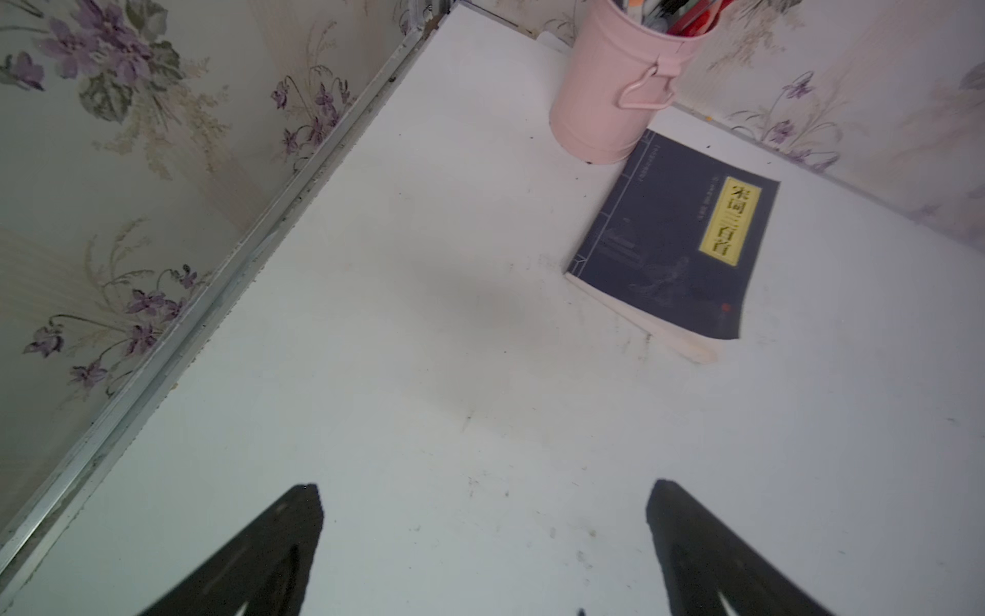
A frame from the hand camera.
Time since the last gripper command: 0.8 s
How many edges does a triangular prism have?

A triangular prism has nine edges.

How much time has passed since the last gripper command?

It has been 0.8 seconds since the last gripper command.

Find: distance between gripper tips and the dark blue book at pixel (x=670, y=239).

around 29.5 cm

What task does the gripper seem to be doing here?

The open gripper is over a white tabletop, perhaps about to handle one of the items on it, but the exact task isn't clear.

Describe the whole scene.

A mostly bare white tabletop with some dark marks sits in a corner against walls with purple floral wallpaper. A pink bucket-like holder with pens and other items stands near the back, with a dark blue book with a yellow label in front of it. Two dark gripper fingers reach in from the bottom of the view.

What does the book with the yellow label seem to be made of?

Paper

